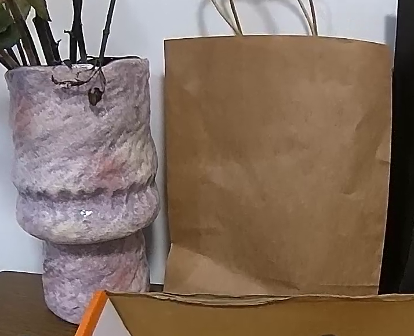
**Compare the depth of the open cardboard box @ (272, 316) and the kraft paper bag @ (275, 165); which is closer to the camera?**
The open cardboard box is closer.

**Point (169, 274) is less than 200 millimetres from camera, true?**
No

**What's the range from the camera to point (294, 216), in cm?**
36.7 centimetres, roughly.

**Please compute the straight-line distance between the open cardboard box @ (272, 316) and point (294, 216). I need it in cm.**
~9.0 centimetres

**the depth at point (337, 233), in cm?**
Looks like 36.2 centimetres.

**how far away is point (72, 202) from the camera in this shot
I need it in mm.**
It's about 332 millimetres away.

